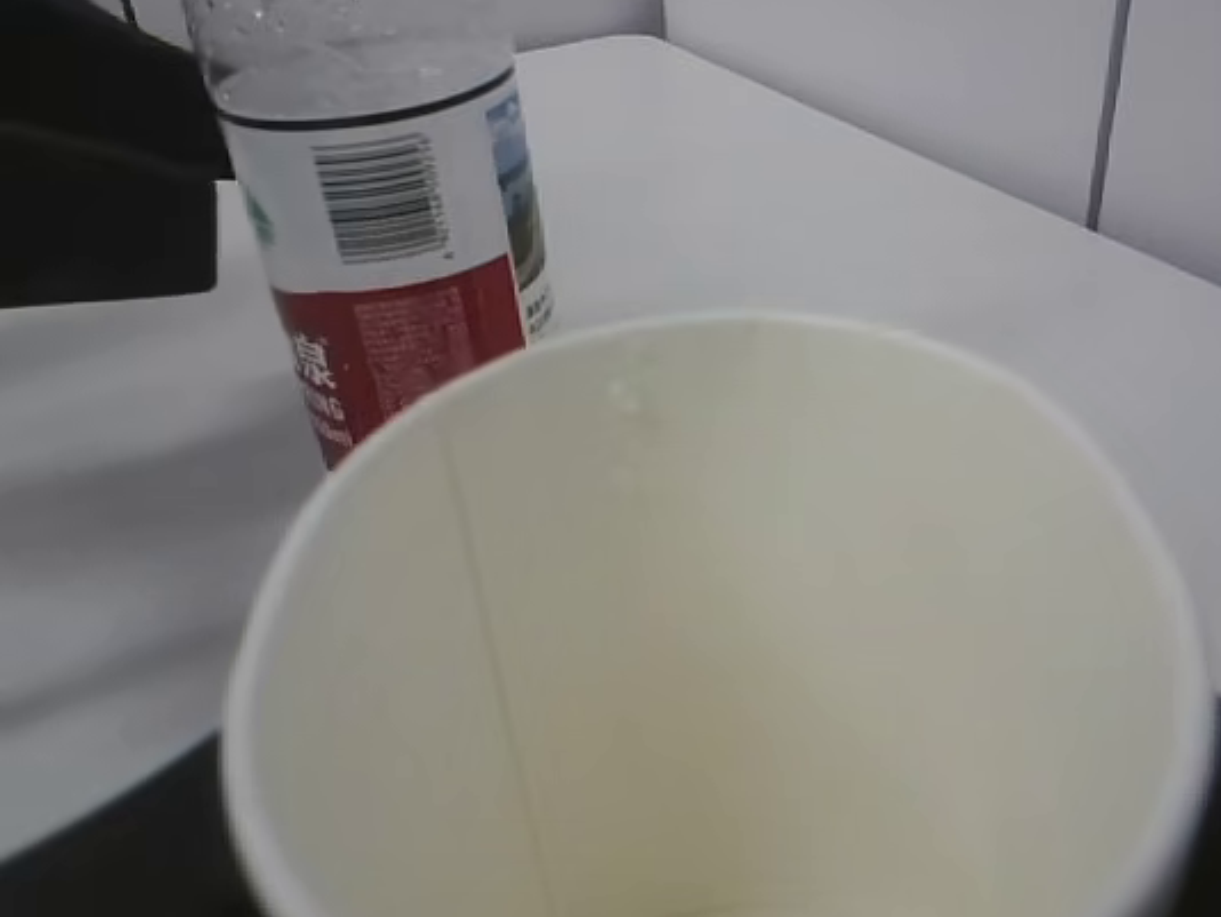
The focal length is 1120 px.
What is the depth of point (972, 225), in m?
0.47
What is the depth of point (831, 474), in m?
0.12
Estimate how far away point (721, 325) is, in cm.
11.4
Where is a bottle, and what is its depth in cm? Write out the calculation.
Position in the image: (353, 46)
Opposite edges: (240, 181), (523, 128)
Apparent span = sqrt((523 - 240)^2 + (181 - 128)^2) = 288 px
True span: about 6.0 cm
Distance from the camera = focal length * true span / apparent span = 1120 * 6.0 / 288 = 23.3 cm
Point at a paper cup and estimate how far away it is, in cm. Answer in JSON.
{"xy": [719, 652], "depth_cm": 13.3}
